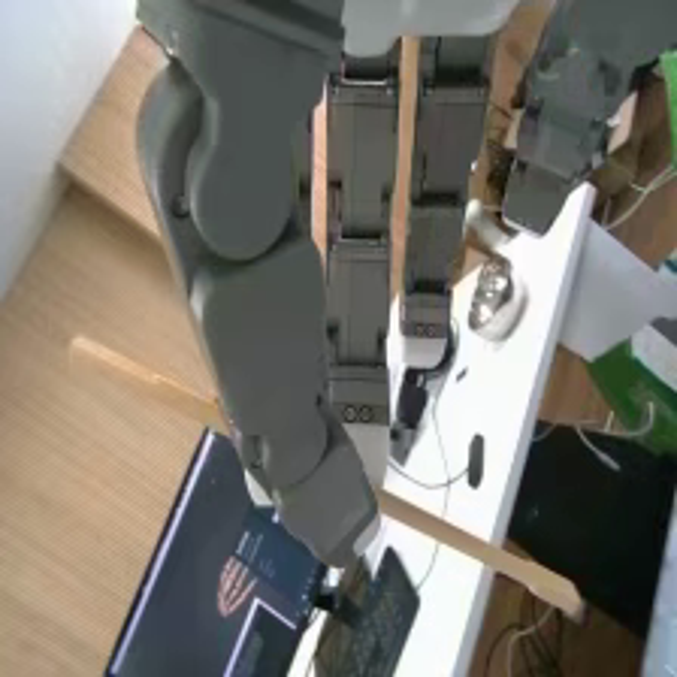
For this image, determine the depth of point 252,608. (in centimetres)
Approx. 81.7 centimetres
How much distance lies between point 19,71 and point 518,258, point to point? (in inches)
Approx. 88.9 inches
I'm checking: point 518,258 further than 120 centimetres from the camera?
No
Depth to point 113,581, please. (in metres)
Approx. 2.257 metres
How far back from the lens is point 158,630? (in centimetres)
Approx. 81.3 centimetres
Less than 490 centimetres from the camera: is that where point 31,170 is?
Yes
